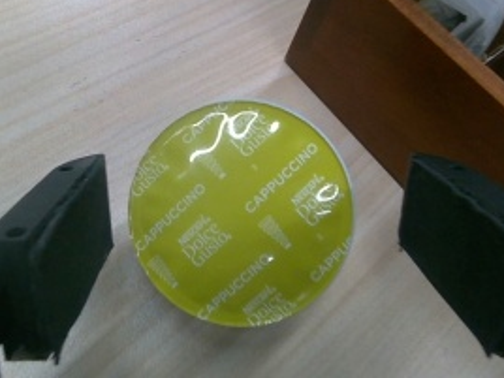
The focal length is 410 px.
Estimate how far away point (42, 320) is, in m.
0.064
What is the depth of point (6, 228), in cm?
6.6
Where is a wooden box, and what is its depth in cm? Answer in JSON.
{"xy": [420, 100], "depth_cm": 12.0}
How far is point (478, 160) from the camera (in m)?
0.115
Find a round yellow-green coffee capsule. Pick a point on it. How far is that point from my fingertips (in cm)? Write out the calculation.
Where the fingertips would meet: pixel (253, 176), depth ≈ 11.2 cm
Round yellow-green coffee capsule: pixel (241, 209), depth ≈ 9.6 cm
Ahead = object depth − fingertip depth = 9.6 − 11.2 = -1.6 cm
Right of the fingertips ≈ -0.4 cm
Down from the fingertips ≈ 0.7 cm
Total distance = √(ahead² + right² + down²) = √((-1.6)² + (-0.4)² + 0.7²) = 1.8 cm
